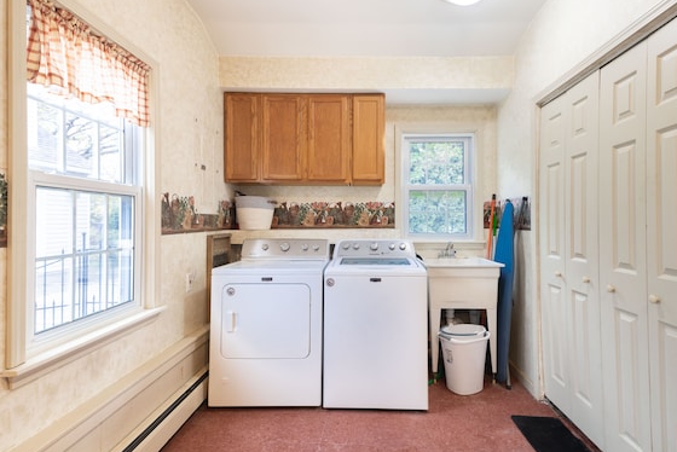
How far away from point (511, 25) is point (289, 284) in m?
2.41

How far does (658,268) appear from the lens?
1.31 metres

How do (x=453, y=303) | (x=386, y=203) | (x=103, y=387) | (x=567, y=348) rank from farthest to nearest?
(x=386, y=203)
(x=453, y=303)
(x=567, y=348)
(x=103, y=387)

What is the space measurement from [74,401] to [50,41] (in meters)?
1.39

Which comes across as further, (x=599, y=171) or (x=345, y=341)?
(x=345, y=341)

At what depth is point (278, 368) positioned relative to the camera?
223 centimetres

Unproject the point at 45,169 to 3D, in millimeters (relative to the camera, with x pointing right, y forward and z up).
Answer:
(-1110, 1375, 212)

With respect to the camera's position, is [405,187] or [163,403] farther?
[405,187]

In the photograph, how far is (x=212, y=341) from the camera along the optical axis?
2.25m

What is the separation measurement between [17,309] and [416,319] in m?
1.85

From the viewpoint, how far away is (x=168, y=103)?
2.12 meters

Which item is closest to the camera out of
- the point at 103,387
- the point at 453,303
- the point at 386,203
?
the point at 103,387

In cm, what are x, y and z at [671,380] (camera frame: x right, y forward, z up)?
(130, 125, -60)

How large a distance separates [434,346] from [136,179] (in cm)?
224

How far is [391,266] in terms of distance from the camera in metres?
2.31

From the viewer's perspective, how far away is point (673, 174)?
1.24 meters

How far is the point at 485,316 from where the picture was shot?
279 centimetres

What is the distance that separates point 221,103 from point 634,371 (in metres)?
3.18

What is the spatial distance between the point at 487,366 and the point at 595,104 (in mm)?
2037

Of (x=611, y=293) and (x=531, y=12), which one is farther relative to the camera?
(x=531, y=12)

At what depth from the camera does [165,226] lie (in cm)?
207

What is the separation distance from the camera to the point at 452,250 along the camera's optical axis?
2.99 meters

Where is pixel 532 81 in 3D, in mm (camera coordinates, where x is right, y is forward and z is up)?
(1364, 2341, 1011)
